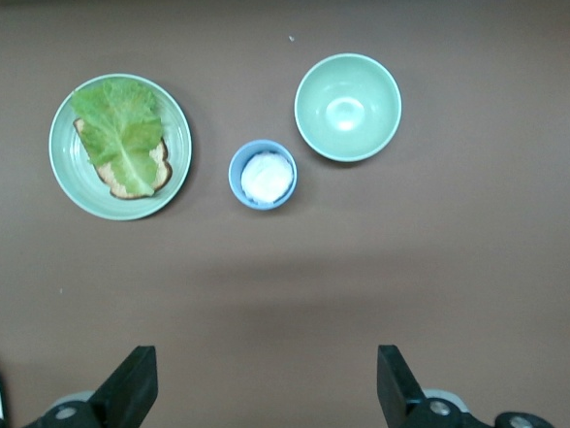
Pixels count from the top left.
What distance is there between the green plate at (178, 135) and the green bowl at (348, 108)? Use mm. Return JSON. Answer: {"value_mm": 240}
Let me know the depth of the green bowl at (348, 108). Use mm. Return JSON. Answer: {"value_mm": 511}
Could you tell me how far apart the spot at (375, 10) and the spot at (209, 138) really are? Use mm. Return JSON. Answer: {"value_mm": 293}
